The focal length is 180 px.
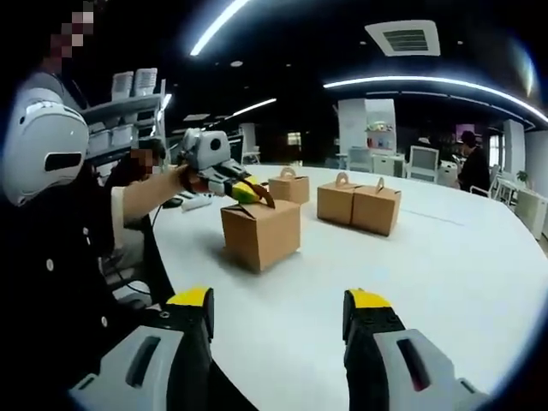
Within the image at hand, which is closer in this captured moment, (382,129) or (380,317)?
(380,317)

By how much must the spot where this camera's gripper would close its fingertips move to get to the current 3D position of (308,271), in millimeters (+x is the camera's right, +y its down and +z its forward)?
(36, 46, 139)

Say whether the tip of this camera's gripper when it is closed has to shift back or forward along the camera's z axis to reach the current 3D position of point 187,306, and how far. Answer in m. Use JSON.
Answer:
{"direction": "back", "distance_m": 0.049}

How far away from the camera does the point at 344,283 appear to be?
0.231m

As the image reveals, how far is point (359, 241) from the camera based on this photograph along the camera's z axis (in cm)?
33.4

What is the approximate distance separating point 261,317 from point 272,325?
1.9 cm

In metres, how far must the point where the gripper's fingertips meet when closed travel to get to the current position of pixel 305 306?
0.104

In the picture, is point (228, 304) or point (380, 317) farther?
point (228, 304)

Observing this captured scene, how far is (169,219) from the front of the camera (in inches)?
20.25

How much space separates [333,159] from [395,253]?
16.156 feet

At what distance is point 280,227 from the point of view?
268mm

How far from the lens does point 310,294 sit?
222 millimetres

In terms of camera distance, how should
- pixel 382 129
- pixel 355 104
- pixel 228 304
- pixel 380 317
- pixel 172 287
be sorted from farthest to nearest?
pixel 355 104 > pixel 382 129 > pixel 172 287 > pixel 228 304 > pixel 380 317

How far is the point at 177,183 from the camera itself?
364mm

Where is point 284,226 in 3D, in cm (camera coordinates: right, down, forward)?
(1.0, 3.0, 27.5)

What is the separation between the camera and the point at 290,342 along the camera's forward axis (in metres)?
0.152

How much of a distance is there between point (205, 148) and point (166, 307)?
0.935 feet

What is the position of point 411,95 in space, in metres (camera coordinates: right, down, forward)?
(3.570, -2.993, 3.145)

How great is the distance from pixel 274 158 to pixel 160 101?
379.1 cm

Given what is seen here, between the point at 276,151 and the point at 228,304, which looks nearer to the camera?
the point at 228,304

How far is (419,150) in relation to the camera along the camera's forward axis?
1790mm

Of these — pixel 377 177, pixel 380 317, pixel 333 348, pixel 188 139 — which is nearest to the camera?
pixel 380 317

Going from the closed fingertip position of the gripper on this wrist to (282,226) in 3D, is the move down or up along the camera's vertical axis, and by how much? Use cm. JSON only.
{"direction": "up", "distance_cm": 2.6}

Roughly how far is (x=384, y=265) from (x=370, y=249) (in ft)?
0.166

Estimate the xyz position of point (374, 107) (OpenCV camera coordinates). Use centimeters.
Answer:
(216.1, -223.5, 319.1)

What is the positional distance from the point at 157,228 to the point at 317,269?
0.466 meters

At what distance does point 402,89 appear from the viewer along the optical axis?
3.064 metres
